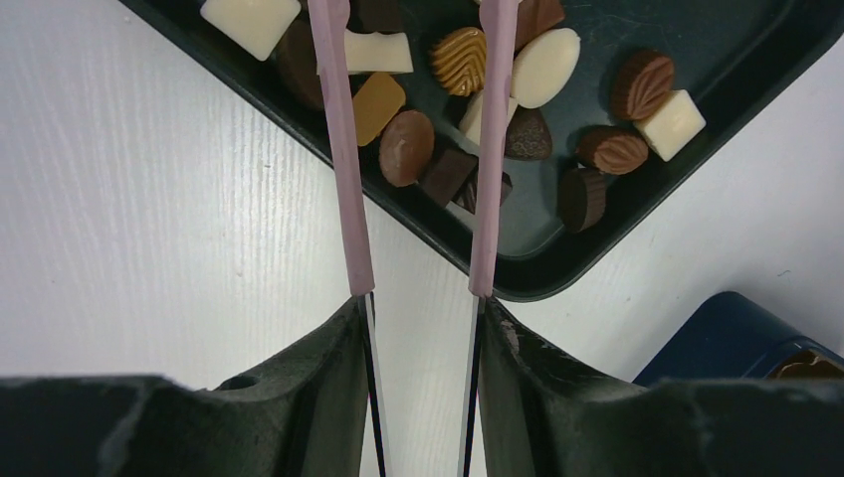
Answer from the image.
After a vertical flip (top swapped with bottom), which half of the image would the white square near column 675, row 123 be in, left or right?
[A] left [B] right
[B]
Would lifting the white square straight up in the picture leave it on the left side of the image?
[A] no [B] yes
[A]
